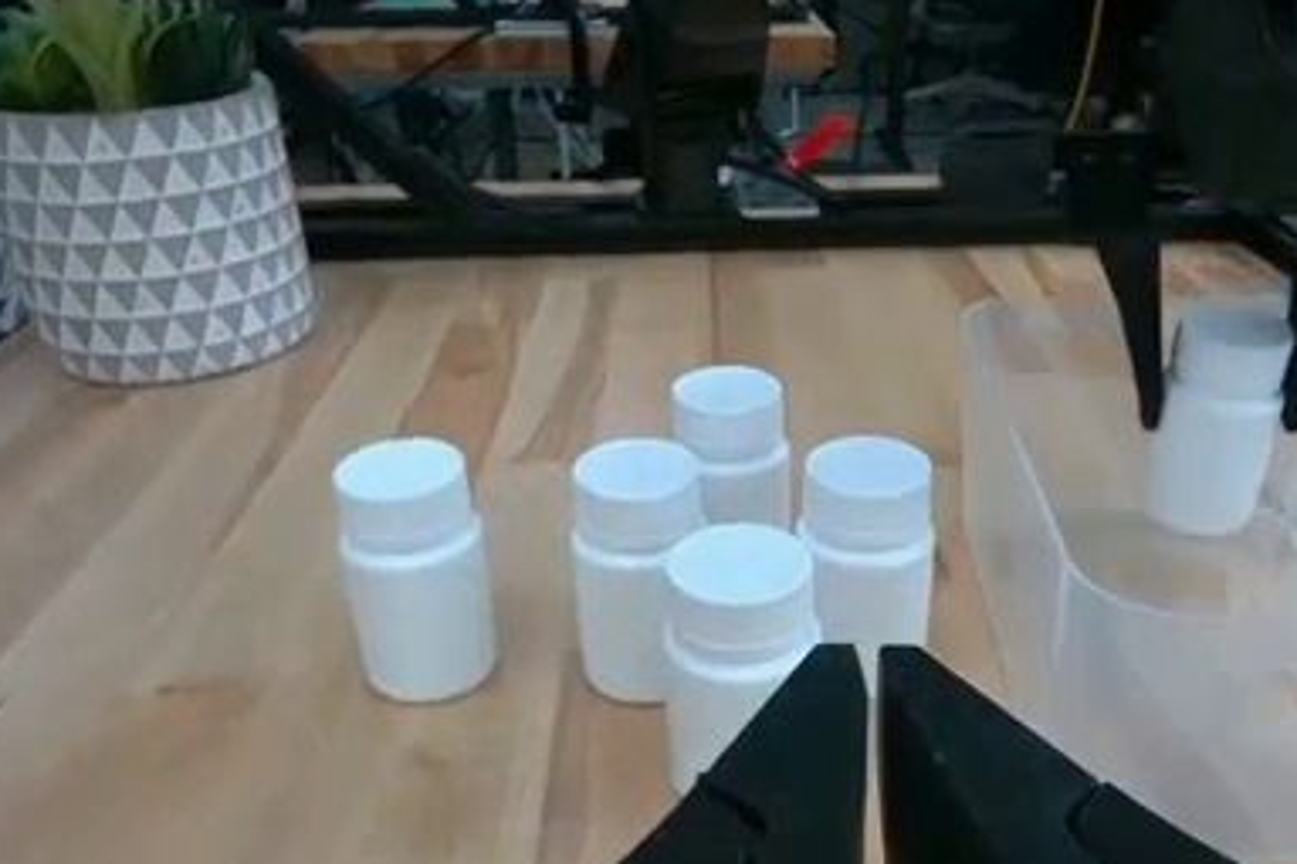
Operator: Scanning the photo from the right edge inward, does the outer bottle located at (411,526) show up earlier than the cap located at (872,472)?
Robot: no
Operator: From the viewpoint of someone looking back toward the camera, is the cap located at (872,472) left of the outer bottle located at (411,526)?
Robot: yes
